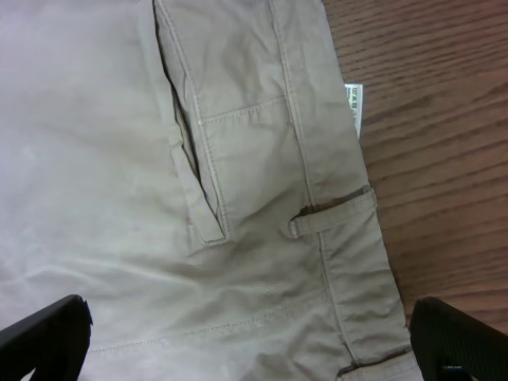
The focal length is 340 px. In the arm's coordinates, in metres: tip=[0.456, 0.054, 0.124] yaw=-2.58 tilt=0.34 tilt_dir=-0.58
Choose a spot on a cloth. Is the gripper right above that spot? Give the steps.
Cloth: pixel (141, 179)
Where the gripper would land: (280, 220)
Error right in the picture ≈ -0.096 m
Error up in the picture ≈ 0.025 m
Picture right, in the arm's axes = (cos(yaw), sin(yaw)) = (cos(-2.58), sin(-2.58)) = (-0.846, -0.533)
Picture up, in the arm's axes = (-sin(yaw), cos(yaw)) = (0.533, -0.846)
Move = error right × picture right + error up × picture up = -0.096 × (-0.846, -0.533) + 0.025 × (0.533, -0.846) = (0.095, 0.030) m
Goal = tip + move = (0.456, 0.054) + (0.095, 0.030) = (0.551, 0.084) m
Length of the move = √(0.095² + 0.030²) = 0.100 m
Lined up (within 0.02 m)? 0.100 ≥ 0.02, so no
